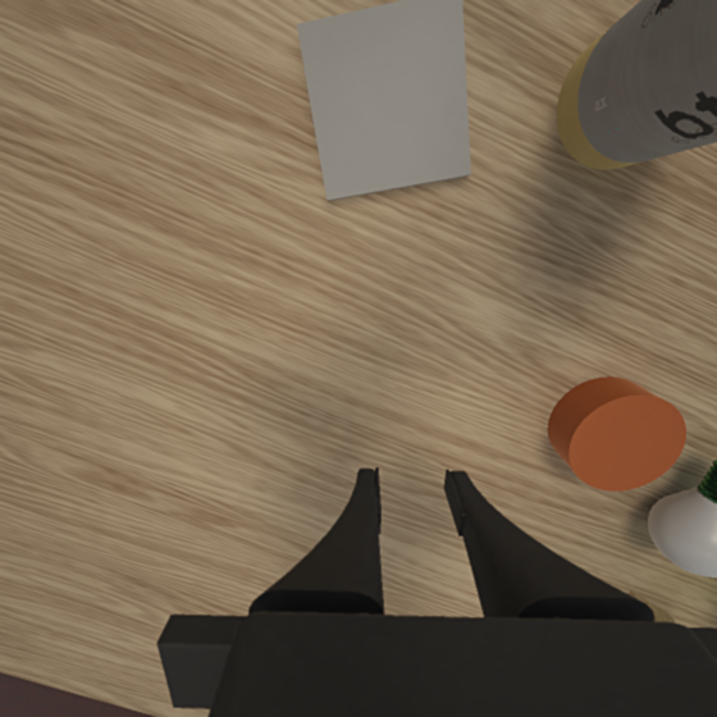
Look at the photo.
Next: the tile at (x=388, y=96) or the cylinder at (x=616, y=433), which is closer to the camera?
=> The tile.
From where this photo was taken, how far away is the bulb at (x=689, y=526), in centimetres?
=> Approximately 16.6 cm.
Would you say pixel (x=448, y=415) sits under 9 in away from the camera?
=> Yep.
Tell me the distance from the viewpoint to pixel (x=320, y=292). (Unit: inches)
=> Approximately 6.4 in.
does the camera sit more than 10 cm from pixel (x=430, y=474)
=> Yep.
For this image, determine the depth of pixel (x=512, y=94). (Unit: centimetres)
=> Approximately 13.5 cm.
